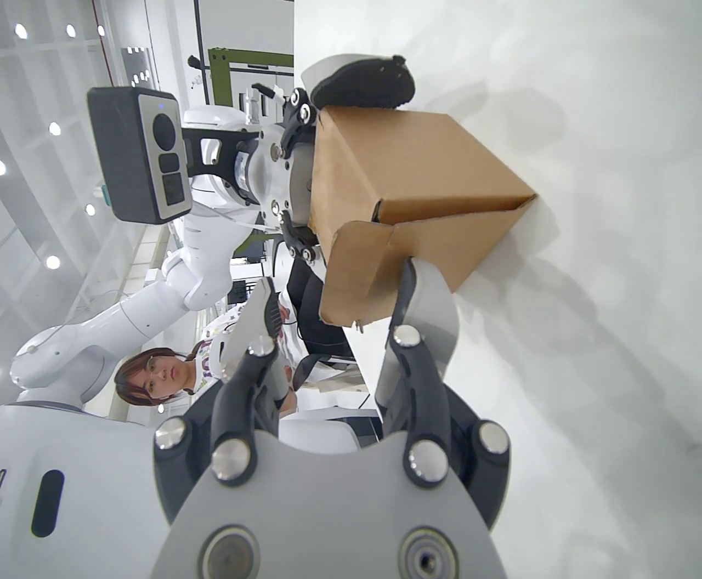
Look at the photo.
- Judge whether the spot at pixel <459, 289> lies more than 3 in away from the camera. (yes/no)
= yes
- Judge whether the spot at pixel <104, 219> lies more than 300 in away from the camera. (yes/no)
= no
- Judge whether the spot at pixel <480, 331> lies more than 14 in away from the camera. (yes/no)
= no
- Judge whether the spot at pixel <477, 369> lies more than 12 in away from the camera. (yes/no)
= no
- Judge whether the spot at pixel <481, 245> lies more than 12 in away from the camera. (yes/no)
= no
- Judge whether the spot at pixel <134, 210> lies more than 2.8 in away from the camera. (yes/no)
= yes
